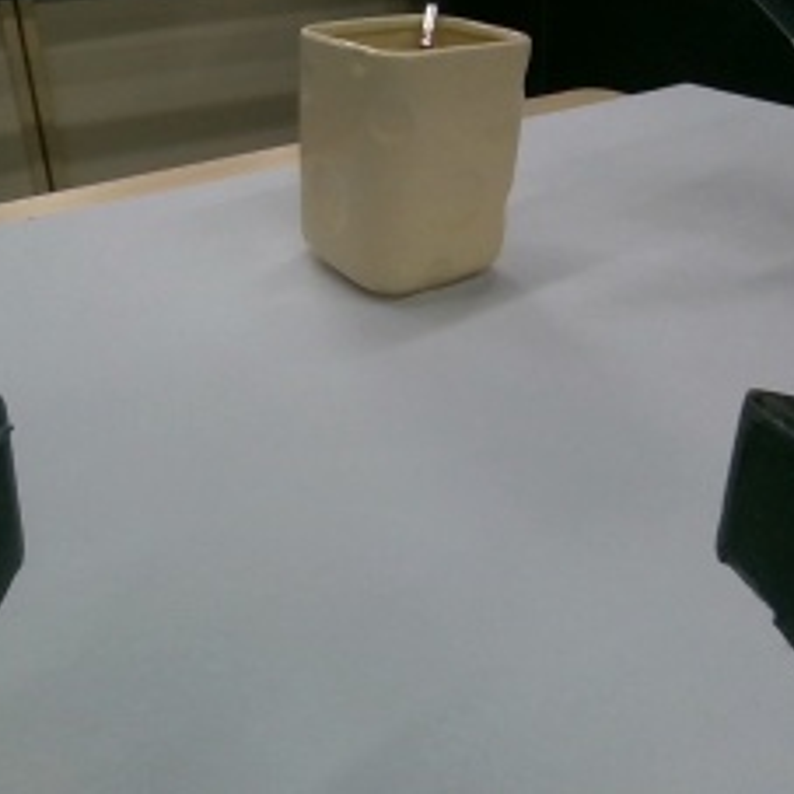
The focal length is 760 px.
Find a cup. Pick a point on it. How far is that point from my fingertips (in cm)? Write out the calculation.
Where the fingertips would meet: at (359, 424), depth: about 11.4 cm
Cup: at (410, 106), depth: about 29.9 cm
Ahead = object depth - fingertip depth = 29.9 - 11.4 = 18.5 cm
Right of the fingertips: about 3.6 cm
Down from the fingertips: about -11.3 cm
Distance = sqrt(ahead^2 + right^2 + down^2) = sqrt(18.5^2 + 3.6^2 + (-11.3)^2) = 22.0 cm
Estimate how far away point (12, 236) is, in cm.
42.0
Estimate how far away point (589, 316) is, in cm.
33.8
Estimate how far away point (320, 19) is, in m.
1.686
